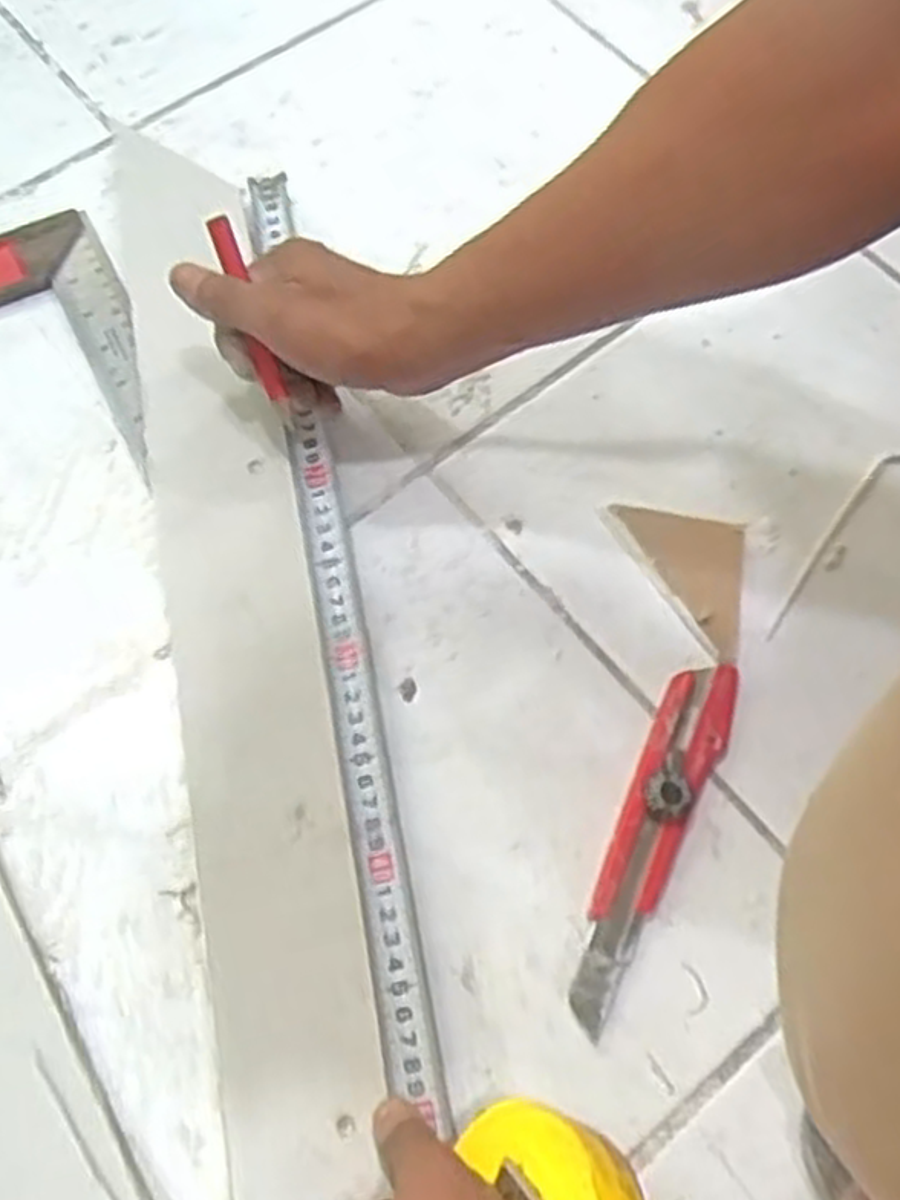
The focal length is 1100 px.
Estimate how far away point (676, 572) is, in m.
0.547
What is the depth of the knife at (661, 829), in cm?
49.9
